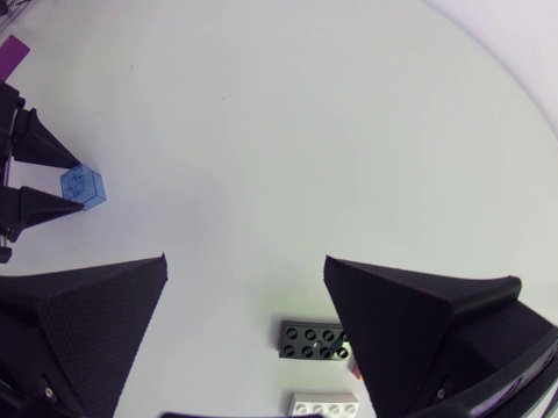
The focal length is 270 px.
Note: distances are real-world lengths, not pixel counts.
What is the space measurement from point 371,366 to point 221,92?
0.281 meters

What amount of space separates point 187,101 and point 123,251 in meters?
0.175

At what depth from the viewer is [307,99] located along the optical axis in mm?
272

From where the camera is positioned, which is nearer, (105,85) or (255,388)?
(255,388)

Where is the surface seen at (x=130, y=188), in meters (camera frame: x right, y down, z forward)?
(-0.150, -0.020, 0.239)

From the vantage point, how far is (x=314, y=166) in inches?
10.07

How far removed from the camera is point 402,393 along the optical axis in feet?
0.183

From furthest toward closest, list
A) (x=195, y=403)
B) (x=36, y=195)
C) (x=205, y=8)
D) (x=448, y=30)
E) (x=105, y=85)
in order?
(x=448, y=30) > (x=205, y=8) > (x=105, y=85) > (x=195, y=403) > (x=36, y=195)

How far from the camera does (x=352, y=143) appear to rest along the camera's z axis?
0.264 meters

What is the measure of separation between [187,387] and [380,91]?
38.6 cm

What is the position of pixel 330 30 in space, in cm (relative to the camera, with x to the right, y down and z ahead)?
(7.8, -24.2, 30.0)

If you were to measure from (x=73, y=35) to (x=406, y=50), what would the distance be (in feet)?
1.827

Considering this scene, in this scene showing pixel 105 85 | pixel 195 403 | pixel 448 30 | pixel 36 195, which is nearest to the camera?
pixel 36 195

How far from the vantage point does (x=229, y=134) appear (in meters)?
0.257

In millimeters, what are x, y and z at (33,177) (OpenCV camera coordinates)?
(-317, -37, 231)

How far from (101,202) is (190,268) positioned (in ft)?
0.395

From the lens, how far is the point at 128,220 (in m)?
0.233

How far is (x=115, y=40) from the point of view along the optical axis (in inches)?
11.09

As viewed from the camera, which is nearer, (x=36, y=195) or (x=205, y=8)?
(x=36, y=195)

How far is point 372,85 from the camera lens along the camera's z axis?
0.283 metres

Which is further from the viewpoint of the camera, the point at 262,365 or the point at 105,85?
the point at 105,85

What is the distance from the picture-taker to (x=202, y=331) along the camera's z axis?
21.7 centimetres

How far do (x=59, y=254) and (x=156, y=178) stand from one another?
0.149 m
